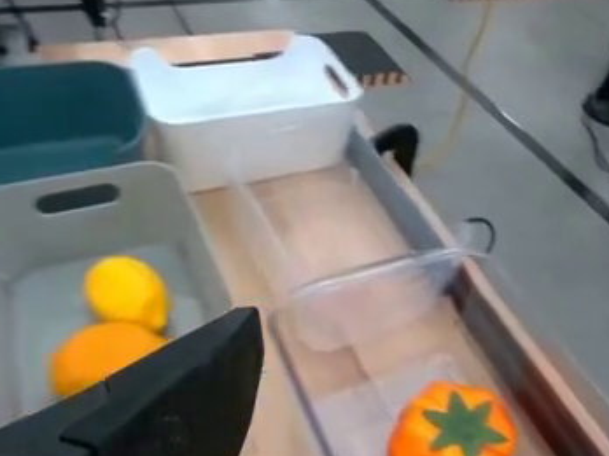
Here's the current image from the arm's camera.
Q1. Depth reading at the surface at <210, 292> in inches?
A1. 16.4 in.

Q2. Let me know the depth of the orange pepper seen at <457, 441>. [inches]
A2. 12.2 in.

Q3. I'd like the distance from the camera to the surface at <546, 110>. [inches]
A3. 98.0 in.

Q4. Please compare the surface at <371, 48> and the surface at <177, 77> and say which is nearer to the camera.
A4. The surface at <177, 77>.

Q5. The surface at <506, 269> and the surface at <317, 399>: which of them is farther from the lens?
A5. The surface at <506, 269>.

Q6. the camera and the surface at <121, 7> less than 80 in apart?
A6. No.

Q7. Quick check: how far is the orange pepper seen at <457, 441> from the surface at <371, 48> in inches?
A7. 107.0 in.

